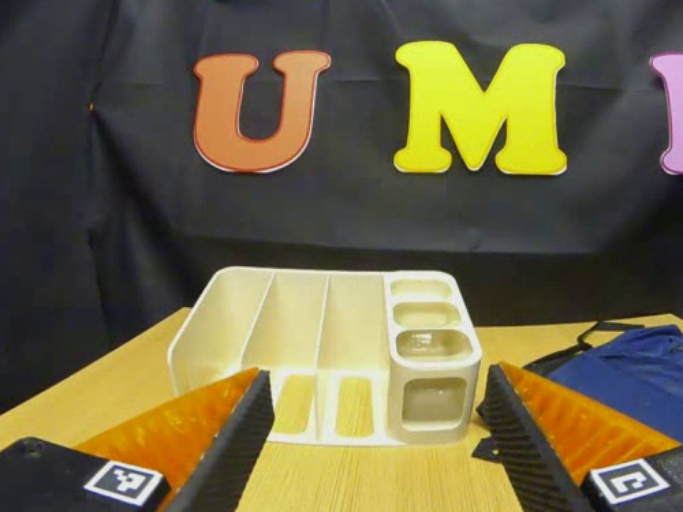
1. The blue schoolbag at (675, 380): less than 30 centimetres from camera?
no
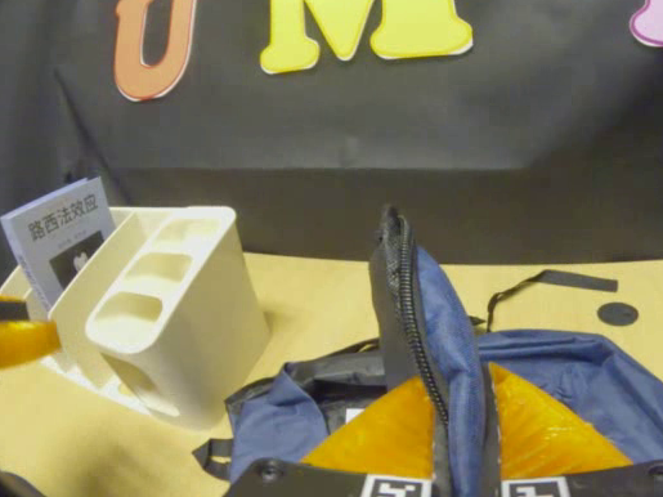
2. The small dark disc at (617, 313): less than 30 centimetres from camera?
no
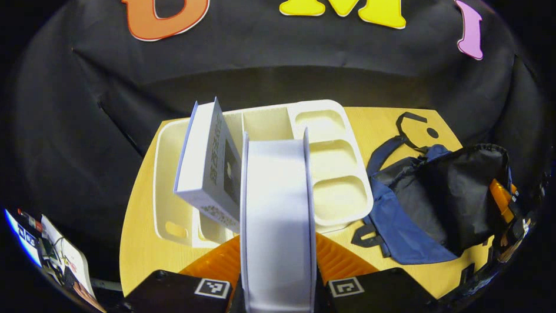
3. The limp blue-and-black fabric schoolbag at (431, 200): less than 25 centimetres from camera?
no
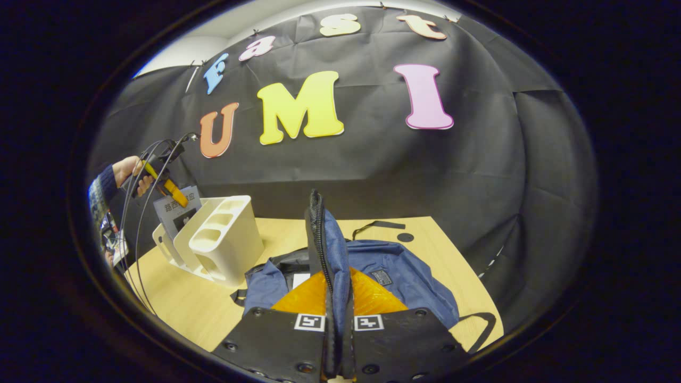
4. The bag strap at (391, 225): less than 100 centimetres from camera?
yes
